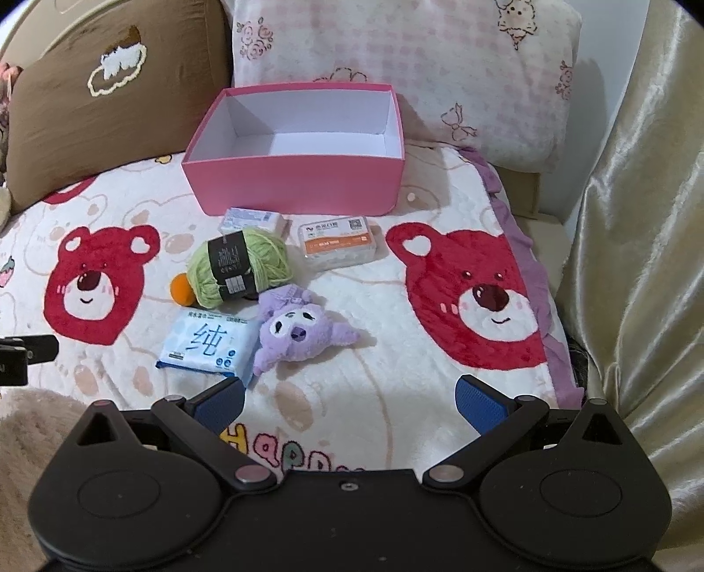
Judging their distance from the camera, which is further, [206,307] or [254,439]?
[206,307]

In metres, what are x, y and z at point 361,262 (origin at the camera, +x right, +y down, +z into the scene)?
(0.017, -0.054, 0.410)

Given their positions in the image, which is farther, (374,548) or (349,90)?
(349,90)

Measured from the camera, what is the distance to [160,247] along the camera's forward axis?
424mm

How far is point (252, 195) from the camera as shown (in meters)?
0.415

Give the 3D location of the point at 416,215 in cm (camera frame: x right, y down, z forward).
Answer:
(9.7, -12.9, 45.3)

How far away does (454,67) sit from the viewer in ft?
1.362

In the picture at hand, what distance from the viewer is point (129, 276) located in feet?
1.293

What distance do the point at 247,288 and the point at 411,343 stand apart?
19.3 cm

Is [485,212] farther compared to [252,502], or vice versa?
[485,212]

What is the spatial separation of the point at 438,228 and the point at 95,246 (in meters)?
0.547

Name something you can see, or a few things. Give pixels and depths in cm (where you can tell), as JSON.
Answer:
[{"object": "white blanket", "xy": [395, 352], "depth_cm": 35.3}, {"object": "pink-patterned pillow", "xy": [417, 57], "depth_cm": 41.2}, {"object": "shiny cream curtain", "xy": [637, 242]}]

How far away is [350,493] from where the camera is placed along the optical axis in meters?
0.052

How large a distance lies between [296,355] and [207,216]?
10.89 inches

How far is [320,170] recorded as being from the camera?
1.241 ft

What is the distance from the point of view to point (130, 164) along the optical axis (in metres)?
0.508

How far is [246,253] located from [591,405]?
33.3 cm

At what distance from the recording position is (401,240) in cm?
43.2
